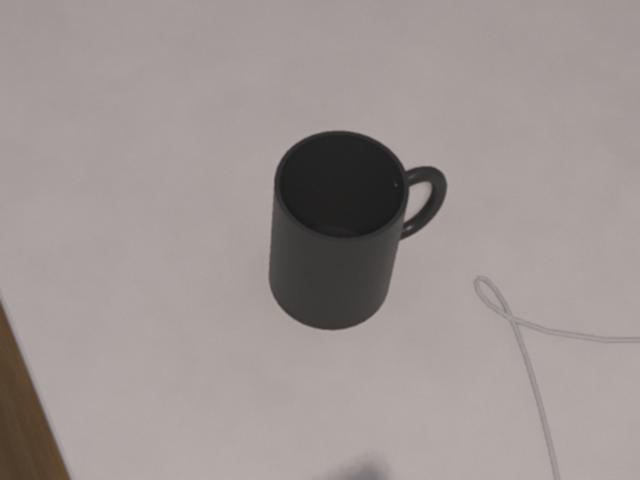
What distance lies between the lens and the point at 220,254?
83.1 centimetres

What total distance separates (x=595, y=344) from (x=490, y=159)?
15.4cm

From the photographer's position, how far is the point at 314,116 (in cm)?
89.6

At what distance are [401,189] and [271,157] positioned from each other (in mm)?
150

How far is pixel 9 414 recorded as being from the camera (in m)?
1.46

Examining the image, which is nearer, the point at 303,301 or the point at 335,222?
the point at 303,301

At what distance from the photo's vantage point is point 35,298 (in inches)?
31.68

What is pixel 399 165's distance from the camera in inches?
29.48

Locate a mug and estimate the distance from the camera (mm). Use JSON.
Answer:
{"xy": [341, 205], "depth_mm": 821}

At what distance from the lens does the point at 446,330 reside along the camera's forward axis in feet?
2.66

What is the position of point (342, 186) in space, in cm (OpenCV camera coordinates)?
(1.4, -3.4, 80.3)

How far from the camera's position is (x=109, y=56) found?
0.91 metres

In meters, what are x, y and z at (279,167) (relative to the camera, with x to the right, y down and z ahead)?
(-0.024, -0.042, 0.742)

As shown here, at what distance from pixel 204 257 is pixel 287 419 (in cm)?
12.6

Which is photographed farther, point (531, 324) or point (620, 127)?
point (620, 127)

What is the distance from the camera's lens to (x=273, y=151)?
87.8 cm

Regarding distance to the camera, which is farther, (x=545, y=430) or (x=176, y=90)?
(x=176, y=90)

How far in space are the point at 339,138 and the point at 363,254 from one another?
76 millimetres
